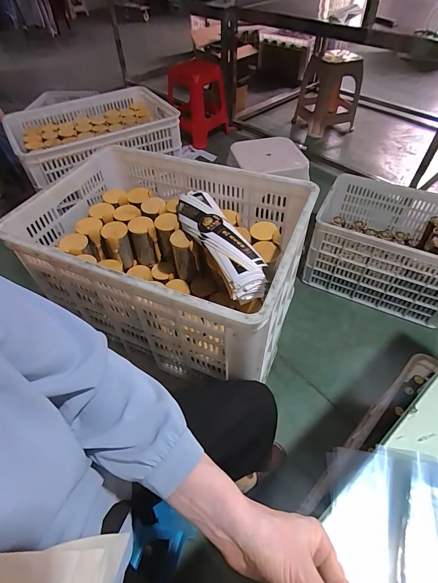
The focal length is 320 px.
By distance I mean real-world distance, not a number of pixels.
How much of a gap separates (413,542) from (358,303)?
1049 millimetres

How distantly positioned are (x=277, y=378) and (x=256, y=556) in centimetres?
90.4

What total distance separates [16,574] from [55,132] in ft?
4.530

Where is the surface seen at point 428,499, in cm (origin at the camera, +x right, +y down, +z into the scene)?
(27.3, 27.2, 42.4)

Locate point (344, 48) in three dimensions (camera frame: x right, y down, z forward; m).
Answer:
(0.802, -1.556, 1.990)

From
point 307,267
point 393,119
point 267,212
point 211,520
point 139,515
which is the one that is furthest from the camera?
point 393,119

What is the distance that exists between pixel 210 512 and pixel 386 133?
2444 mm

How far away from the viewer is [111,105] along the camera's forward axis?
1.305m

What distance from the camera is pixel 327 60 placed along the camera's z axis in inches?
76.41

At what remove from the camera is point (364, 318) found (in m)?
1.326

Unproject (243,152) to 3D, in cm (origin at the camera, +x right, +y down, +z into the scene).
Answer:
(10.5, -60.0, 135.0)

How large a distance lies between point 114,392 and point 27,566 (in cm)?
14.9

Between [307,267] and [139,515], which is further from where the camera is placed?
[307,267]

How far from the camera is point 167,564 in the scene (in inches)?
31.45

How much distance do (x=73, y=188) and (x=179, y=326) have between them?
490 millimetres

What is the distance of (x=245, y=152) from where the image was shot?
134.8 cm

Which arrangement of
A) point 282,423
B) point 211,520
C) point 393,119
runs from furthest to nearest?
1. point 393,119
2. point 282,423
3. point 211,520

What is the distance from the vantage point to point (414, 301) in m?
1.221

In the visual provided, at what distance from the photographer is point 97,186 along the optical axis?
2.817 ft

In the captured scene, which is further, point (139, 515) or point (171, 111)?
point (171, 111)

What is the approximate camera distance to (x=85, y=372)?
1.130 feet

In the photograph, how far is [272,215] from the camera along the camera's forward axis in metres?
0.816
